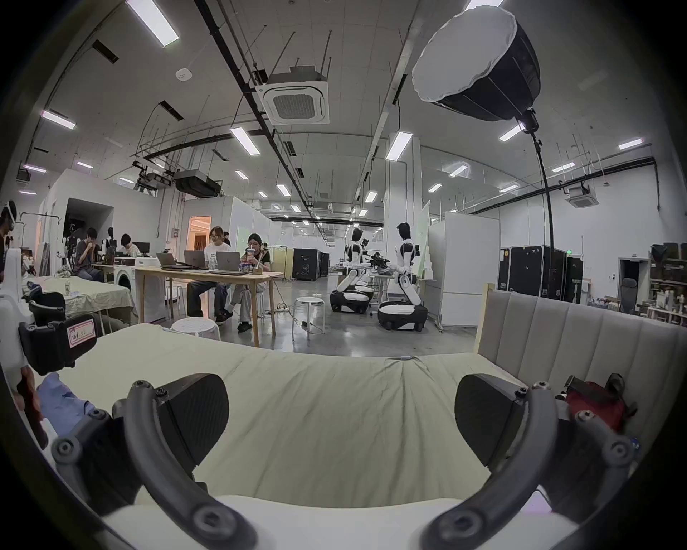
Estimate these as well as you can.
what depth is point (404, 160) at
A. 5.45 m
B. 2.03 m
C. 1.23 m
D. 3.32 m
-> A.
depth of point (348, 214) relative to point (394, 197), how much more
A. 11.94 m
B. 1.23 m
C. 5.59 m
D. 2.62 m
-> D.
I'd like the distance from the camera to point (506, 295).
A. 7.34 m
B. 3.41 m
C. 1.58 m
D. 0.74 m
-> D.
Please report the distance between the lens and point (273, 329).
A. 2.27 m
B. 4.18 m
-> A.
